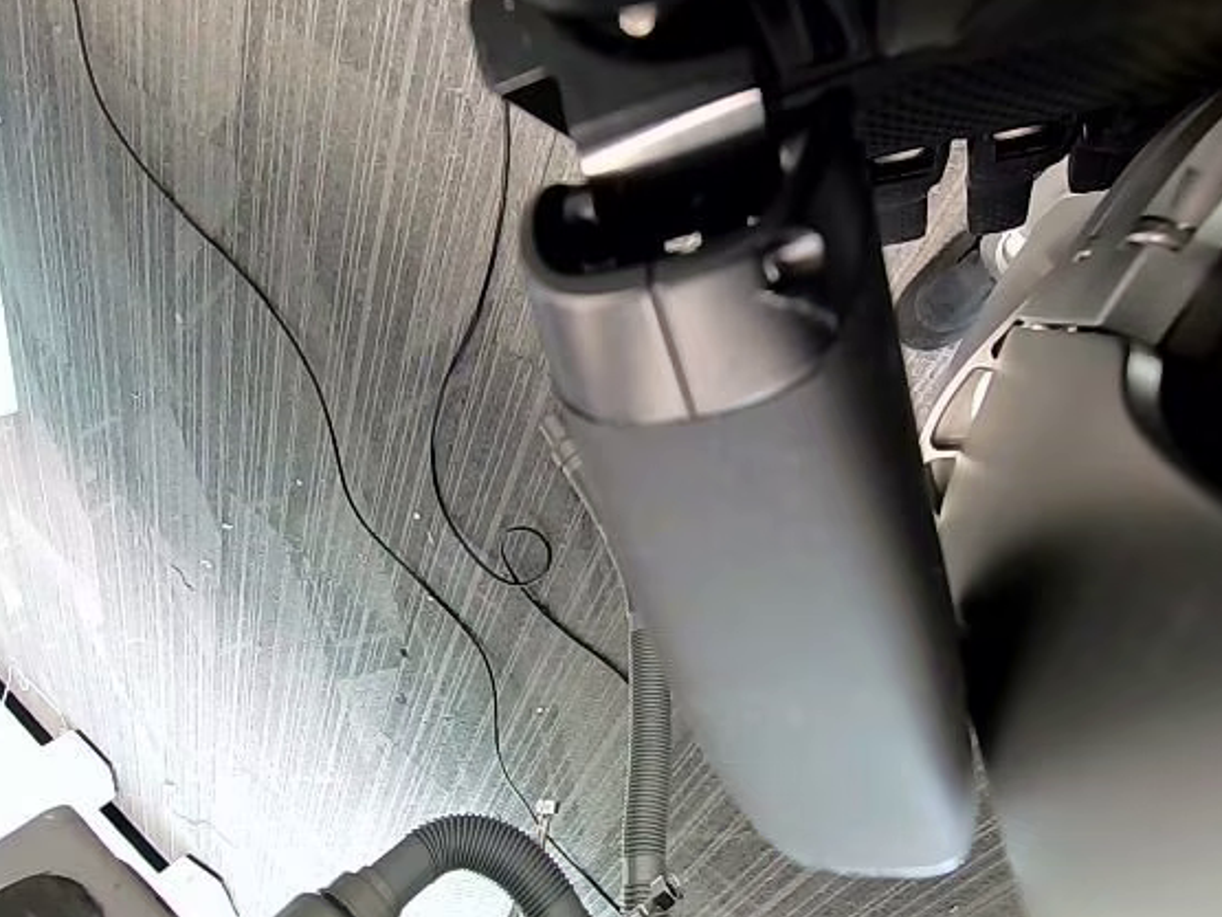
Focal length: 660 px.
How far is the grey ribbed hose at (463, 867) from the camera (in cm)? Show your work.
Real span ~ 16.8 cm
Endpoints: (397, 846), (584, 906)
Apparent span = sqrt((584 - 397)**2 + (906 - 846)**2) = 196 px
Depth = focal length * real span / apparent span = 660 * 16.8 / 196 = 56.6 cm
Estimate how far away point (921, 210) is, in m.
0.127
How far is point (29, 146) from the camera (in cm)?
94.0
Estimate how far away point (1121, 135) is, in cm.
11.0
